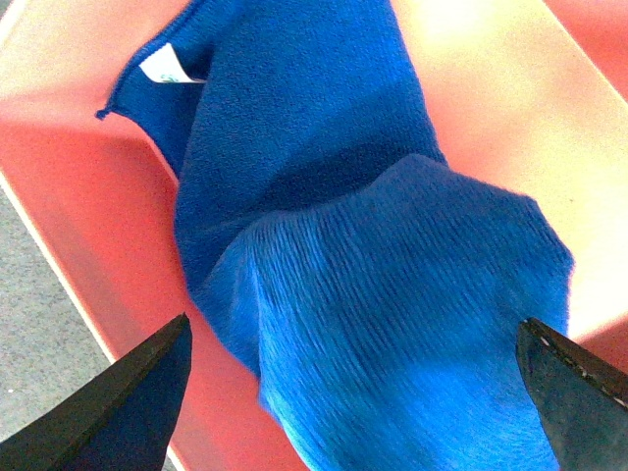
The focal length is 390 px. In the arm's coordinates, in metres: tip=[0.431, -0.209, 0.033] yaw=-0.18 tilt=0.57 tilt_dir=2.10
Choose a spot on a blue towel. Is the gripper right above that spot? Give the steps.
Blue towel: at (373, 294)
Where the gripper would land: (359, 313)
Gap right in the image ≈ 0.003 m
Gap up in the image ≈ 0.006 m
Image right, in the arm's axes = (cos(yaw), sin(yaw)) = (cos(-0.18), sin(-0.18)) = (0.984, -0.179)
Image up, in the arm's axes = (-sin(yaw), cos(yaw)) = (0.179, 0.984)
Move = gap right · image right + gap up · image up = 0.003 · (0.984, -0.179) + 0.006 · (0.179, 0.984) = (0.004, 0.005) m
Target = tip + move = (0.431, -0.209) + (0.004, 0.005) = (0.435, -0.204) m
Length of the move = √(0.004² + 0.005²) = 0.006 m
Lined up (within 0.02 m)? 0.006 < 0.02, so yes
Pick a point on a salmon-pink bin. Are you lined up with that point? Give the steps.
Salmon-pink bin: at (88, 236)
Where the gripper would land: (359, 313)
Gap right in the image ≈ -0.120 m
Gap up in the image ≈ 0.016 m
Image right, in the arm's axes = (cos(yaw), sin(yaw)) = (cos(-0.18), sin(-0.18)) = (0.984, -0.179)
Image up, in the arm's axes = (-sin(yaw), cos(yaw)) = (0.179, 0.984)
Move = gap right · image right + gap up · image up = -0.120 · (0.984, -0.179) + 0.016 · (0.179, 0.984) = (-0.115, 0.037) m
Target = tip + move = (0.431, -0.209) + (-0.115, 0.037) = (0.316, -0.172) m
Length of the move = √((-0.115)² + 0.037²) = 0.121 m
Lined up (within 0.02 m)? 0.121 ≥ 0.02, so no
